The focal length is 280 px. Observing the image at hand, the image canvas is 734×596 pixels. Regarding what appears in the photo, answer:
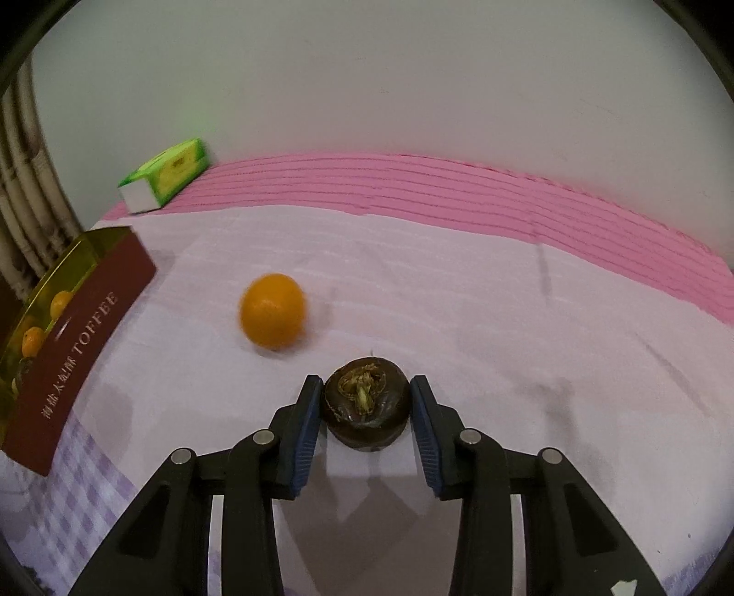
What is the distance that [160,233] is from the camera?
0.252 meters

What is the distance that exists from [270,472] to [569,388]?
0.141m

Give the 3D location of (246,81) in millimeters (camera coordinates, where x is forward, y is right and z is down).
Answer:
(261, -160, -308)

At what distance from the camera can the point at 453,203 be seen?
231mm

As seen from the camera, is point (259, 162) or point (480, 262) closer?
point (480, 262)

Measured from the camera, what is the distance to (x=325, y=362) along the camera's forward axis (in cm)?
13.8

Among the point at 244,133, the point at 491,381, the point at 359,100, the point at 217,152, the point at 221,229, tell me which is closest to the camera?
the point at 491,381

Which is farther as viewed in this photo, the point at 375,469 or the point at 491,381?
the point at 491,381

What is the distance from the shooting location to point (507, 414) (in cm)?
11.3

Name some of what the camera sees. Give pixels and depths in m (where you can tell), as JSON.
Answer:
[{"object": "toffee tin", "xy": [78, 349]}, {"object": "lilac checked cloth", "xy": [76, 504]}, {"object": "plain wall", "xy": [367, 83], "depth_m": 0.247}]

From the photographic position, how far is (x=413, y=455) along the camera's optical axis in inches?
4.19

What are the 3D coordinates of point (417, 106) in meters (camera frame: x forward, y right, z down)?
(0.256, 0.059, -0.233)

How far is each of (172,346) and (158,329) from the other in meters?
0.025

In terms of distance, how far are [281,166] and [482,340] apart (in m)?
0.320

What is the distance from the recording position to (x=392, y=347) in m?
0.141

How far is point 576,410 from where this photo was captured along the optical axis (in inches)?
4.19

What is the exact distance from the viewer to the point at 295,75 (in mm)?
252

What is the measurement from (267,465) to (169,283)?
191 millimetres
